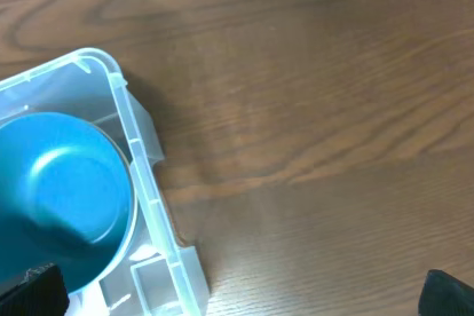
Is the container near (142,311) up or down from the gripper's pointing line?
Down.

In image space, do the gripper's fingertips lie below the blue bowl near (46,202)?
Yep.

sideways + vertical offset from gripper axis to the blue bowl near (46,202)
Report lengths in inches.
8.1 inches left, 5.2 inches down.

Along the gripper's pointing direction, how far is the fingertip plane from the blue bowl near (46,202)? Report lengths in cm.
26.8 centimetres.

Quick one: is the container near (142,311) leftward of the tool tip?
Yep.

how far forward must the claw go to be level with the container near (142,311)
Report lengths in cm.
23.3 centimetres.

